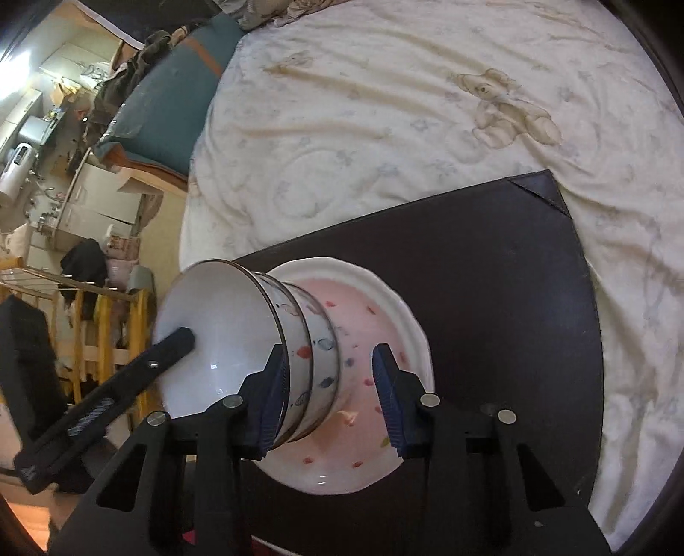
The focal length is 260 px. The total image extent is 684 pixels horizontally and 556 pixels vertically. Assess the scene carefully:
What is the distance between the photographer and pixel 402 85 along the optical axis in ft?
0.852

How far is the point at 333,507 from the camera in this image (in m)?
0.200

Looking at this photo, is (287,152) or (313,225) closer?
(313,225)

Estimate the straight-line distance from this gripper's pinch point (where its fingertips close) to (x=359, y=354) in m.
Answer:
0.082

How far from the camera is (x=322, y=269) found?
214 mm

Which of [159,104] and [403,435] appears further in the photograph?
[159,104]

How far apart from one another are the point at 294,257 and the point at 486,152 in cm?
23.4

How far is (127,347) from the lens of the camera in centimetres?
132.9

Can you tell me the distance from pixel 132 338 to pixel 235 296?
1.535 m

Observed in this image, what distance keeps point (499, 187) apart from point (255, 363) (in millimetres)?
248

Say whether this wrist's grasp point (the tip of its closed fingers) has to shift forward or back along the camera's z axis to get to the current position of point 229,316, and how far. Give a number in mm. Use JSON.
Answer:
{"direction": "forward", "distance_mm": 34}

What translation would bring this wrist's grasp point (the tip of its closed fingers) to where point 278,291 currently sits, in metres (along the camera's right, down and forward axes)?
(-0.029, -0.033, 0.008)

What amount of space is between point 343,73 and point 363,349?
0.390m

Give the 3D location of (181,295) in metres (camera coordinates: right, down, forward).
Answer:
(-0.096, 0.007, 0.150)

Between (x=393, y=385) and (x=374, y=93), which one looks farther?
(x=374, y=93)

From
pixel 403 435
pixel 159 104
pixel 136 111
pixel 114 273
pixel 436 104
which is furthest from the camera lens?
pixel 114 273

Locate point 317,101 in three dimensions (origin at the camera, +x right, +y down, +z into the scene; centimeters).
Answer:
(-2.1, -27.6, 32.6)

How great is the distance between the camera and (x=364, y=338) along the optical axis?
206mm

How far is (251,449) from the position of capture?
0.210 feet

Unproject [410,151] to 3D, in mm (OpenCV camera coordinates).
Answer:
(83, -141, 244)

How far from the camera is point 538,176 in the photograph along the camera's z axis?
172 millimetres

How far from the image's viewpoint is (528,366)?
0.508 feet

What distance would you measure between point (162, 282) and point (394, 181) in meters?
1.625

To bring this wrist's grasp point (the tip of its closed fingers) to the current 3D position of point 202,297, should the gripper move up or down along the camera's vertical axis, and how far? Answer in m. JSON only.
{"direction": "up", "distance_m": 0.029}

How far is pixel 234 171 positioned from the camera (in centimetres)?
37.7

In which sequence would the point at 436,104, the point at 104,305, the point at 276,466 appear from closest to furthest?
the point at 276,466 → the point at 436,104 → the point at 104,305

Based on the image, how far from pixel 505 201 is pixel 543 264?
0.065 metres
